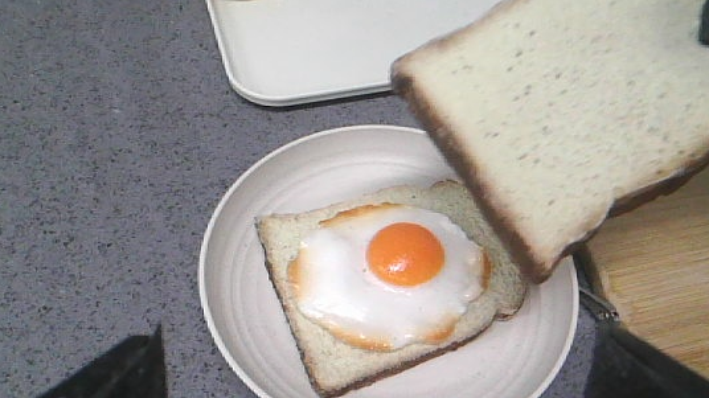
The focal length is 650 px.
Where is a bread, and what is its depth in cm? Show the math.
Pixel: (585, 93)
Opposite edges: (461, 176), (702, 8)
Size in the image = √((702 − 461)² + (176 − 8)²) = 294 px
Physical size ≈ 12.7 cm
Depth = focal length × physical size / size in the image = 650 × 12.7 / 294 = 28.1 cm
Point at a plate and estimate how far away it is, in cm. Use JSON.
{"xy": [479, 397], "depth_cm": 32.0}
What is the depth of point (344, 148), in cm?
39.4
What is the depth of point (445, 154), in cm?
26.8
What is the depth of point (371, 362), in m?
0.314
